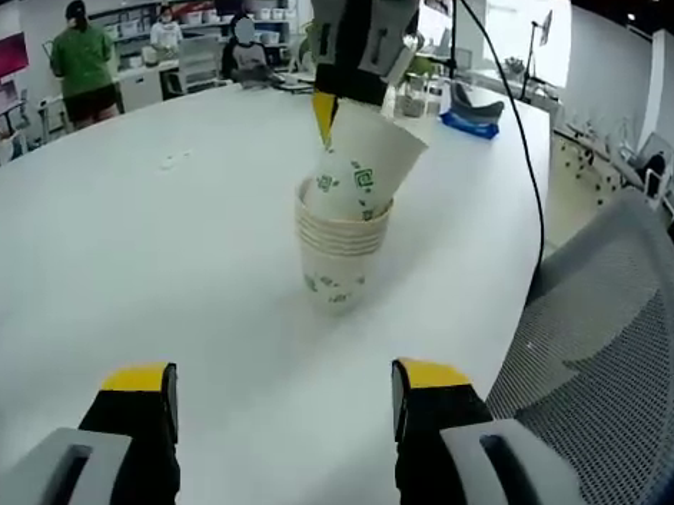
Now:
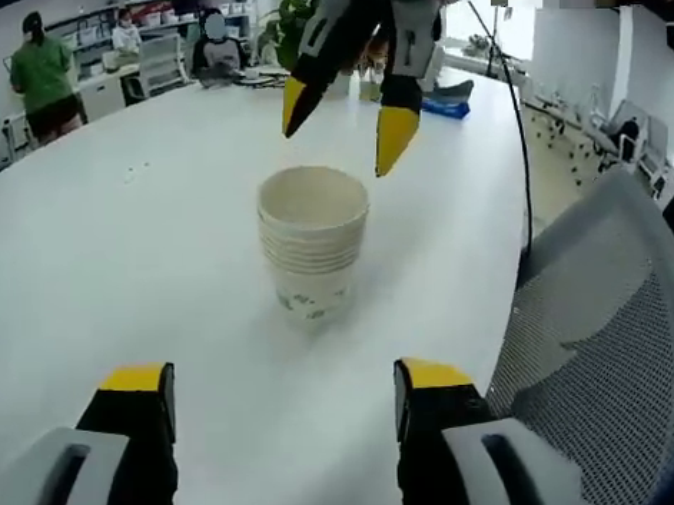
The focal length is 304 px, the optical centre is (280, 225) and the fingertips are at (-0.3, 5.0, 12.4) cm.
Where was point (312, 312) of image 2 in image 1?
[335, 296]
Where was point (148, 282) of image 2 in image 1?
[176, 265]
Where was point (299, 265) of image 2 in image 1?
[326, 246]
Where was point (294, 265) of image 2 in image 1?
[322, 245]
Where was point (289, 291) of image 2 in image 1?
[316, 272]
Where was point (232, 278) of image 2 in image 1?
[260, 267]
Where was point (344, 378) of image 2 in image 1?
[358, 367]
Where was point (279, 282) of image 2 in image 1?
[307, 265]
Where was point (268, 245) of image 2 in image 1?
[302, 225]
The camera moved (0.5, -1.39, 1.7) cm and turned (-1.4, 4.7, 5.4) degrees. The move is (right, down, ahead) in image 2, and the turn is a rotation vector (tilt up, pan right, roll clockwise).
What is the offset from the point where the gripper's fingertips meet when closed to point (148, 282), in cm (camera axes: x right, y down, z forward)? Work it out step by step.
Match in image 1: (176, 265)
Lens distortion: too large to triangulate
Estimated depth ≈ 30.5 cm
Right of the camera ≈ -14.5 cm
Down from the camera ≈ 6.2 cm
From the fingertips = (right, down, depth) − fingertips = (-14.5, 6.2, 30.5) − (-0.3, 5.0, 12.4) = (-14.2, 1.2, 18.1) cm
Between the fingers? no
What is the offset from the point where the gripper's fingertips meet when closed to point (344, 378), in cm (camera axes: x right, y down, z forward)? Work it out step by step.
Match in image 1: (358, 367)
Lens distortion: too large to triangulate
Estimated depth ≈ 21.5 cm
Right of the camera ≈ 5.0 cm
Down from the camera ≈ 12.1 cm
From the fingertips = (right, down, depth) − fingertips = (5.0, 12.1, 21.5) − (-0.3, 5.0, 12.4) = (5.3, 7.1, 9.1) cm
Between the fingers? no
